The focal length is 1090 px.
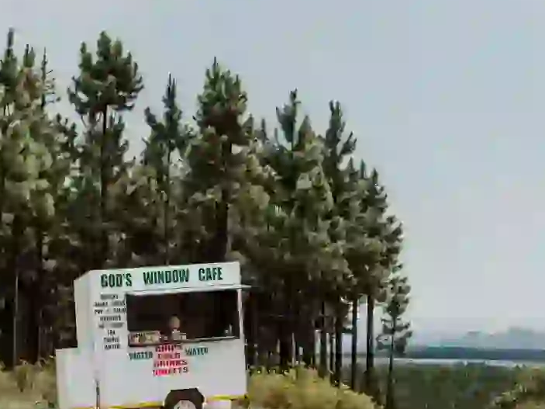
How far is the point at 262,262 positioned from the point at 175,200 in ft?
14.8

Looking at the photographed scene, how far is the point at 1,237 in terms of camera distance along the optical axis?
1716 inches

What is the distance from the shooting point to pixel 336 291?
52294 millimetres

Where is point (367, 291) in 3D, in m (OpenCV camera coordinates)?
(4.83, 4.44, 55.31)

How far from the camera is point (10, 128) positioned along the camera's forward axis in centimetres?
3856

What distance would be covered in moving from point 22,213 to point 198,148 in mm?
6881

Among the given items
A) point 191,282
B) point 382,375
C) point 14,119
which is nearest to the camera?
point 191,282

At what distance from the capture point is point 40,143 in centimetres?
4138

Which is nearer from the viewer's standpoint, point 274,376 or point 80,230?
point 274,376

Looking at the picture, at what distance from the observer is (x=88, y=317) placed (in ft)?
56.8

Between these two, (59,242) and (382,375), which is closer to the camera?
(59,242)

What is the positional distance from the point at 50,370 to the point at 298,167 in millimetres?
19954

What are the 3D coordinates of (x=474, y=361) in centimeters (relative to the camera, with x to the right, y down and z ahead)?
(858, 667, 4588)

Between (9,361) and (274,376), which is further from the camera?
(9,361)

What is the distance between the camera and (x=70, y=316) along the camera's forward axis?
5318cm

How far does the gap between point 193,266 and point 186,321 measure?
3.27ft

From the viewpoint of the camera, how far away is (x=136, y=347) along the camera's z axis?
685 inches

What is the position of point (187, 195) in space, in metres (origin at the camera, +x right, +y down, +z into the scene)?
(-3.22, -0.32, 41.61)

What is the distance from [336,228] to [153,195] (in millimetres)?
8107

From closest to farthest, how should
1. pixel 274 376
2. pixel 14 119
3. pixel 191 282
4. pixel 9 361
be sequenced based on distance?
pixel 191 282
pixel 274 376
pixel 14 119
pixel 9 361

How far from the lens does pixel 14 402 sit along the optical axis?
897 inches

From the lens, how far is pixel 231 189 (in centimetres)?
4034

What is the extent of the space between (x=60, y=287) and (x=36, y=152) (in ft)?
56.7
